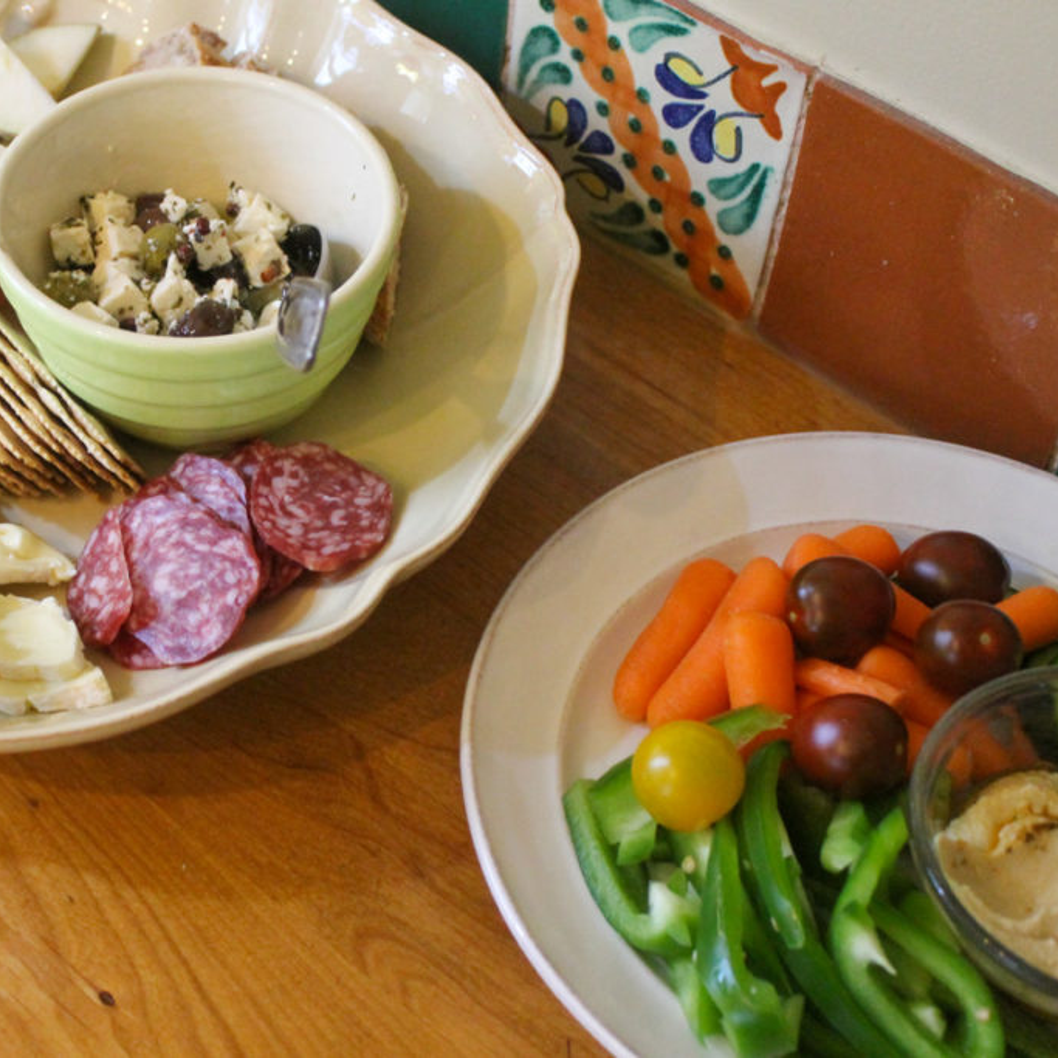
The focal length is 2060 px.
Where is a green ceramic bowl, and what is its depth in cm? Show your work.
Location: (195, 161)
Endpoints: (22, 324), (380, 146)
Apparent size = √((380 − 22)² + (324 − 146)²) = 400 px
True size ≈ 11.8 cm
Depth = focal length × true size ÷ apparent size = 2060 × 11.8 ÷ 400 = 60.8 cm
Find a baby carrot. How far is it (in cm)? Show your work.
Location: (707, 651)
Endpoints: (652, 725), (775, 559)
Apparent size = √((775 − 652)² + (725 − 559)²) = 207 px
True size ≈ 5.5 cm
Depth = focal length × true size ÷ apparent size = 2060 × 5.5 ÷ 207 = 54.7 cm
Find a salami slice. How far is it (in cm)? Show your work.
Location: (186, 577)
Endpoints: (169, 491), (202, 659)
Apparent size = √((202 − 169)² + (659 − 491)²) = 171 px
True size ≈ 4.6 cm
Depth = focal length × true size ÷ apparent size = 2060 × 4.6 ÷ 171 = 55.4 cm
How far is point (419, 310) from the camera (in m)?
0.638
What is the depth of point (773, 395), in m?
0.641
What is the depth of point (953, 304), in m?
0.589
